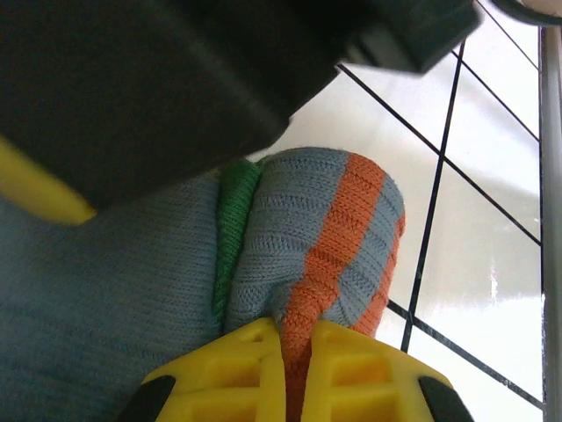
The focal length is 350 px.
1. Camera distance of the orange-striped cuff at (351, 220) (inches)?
3.6 in
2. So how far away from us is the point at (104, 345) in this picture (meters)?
0.087 m
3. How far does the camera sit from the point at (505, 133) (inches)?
9.9 in
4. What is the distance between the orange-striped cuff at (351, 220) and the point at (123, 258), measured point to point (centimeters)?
6.2 cm
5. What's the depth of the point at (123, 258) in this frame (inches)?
3.7 in
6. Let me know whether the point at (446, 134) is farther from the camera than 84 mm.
yes
